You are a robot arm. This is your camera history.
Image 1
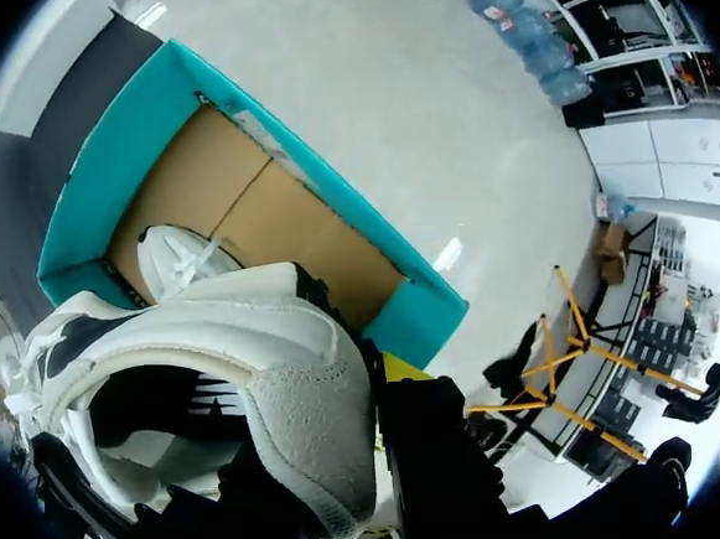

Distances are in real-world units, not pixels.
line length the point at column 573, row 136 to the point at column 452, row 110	1.5 m
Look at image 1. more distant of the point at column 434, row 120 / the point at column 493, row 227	The point at column 493, row 227
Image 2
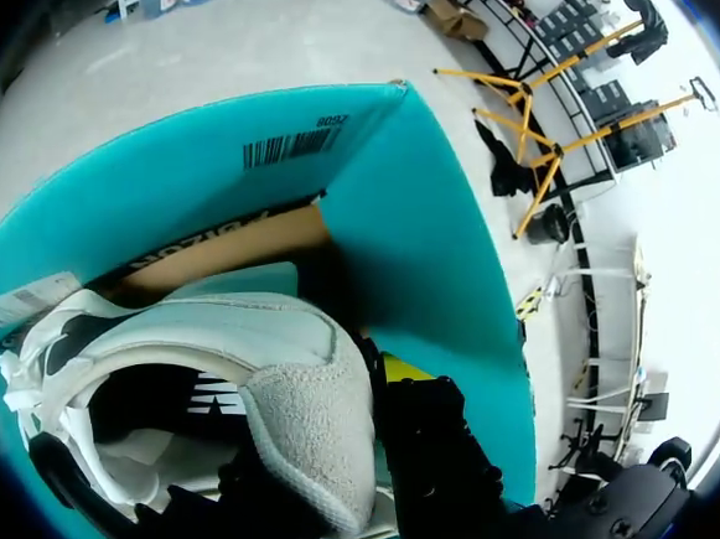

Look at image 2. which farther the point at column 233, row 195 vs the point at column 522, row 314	The point at column 522, row 314
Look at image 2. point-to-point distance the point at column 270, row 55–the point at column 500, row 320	1.6 m
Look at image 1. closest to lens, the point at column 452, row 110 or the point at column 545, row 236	The point at column 452, row 110
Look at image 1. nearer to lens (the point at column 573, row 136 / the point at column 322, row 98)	The point at column 322, row 98
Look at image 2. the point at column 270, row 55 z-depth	1.0 m
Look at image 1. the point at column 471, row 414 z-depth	1.6 m
